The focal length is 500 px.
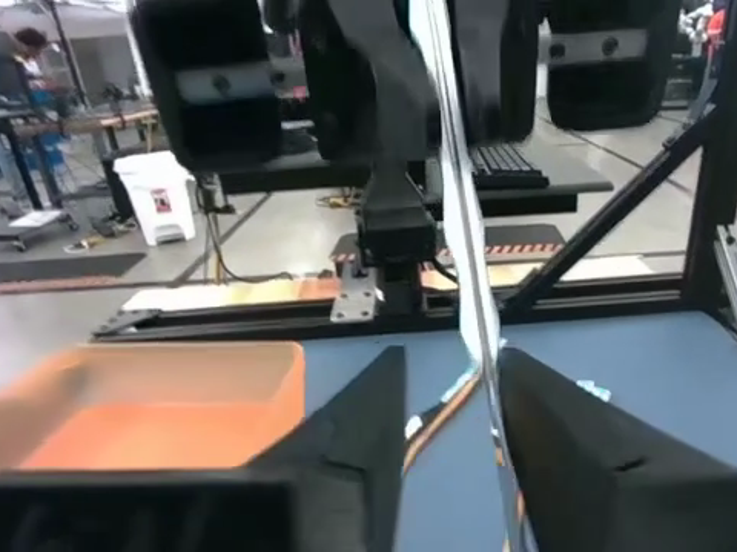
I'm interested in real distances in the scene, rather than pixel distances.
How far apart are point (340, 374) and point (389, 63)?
430mm

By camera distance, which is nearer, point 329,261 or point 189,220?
point 329,261

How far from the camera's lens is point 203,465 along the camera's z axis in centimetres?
42.5

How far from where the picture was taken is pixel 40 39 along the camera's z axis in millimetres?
4445

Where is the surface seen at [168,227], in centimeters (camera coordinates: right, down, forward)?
(-145.0, -35.2, 374.5)

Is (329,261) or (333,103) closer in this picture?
(333,103)

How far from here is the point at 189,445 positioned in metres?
0.450

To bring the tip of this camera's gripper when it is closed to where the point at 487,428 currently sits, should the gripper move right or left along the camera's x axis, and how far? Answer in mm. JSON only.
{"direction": "right", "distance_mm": 84}

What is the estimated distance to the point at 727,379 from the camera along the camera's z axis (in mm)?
439

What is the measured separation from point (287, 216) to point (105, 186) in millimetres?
1750

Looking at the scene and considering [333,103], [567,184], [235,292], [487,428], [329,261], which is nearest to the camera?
[333,103]

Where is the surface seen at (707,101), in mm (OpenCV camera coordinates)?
(344, -178, 477)

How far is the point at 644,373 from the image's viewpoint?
462mm

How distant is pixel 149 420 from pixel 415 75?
0.463 metres

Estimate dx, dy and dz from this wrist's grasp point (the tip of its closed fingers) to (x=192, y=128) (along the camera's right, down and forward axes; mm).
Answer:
(-79, -71, 67)

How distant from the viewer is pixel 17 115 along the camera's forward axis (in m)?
3.882

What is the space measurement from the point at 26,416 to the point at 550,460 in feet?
1.716

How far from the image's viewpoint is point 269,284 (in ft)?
2.429

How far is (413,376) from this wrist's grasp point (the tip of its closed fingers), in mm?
405

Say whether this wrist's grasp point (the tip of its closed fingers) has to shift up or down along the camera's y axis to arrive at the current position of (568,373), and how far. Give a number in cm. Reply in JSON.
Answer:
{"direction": "down", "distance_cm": 7.6}

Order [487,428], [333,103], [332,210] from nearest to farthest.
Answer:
[333,103], [487,428], [332,210]

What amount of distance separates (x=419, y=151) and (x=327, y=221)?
382.2 cm

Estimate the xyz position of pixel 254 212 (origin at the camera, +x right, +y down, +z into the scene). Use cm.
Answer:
(-95.7, -53.9, 430.8)

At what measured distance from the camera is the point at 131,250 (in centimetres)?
369.2

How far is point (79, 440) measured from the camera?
0.474 metres

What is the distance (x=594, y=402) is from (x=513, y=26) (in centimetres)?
12.6

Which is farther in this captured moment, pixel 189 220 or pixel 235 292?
pixel 189 220
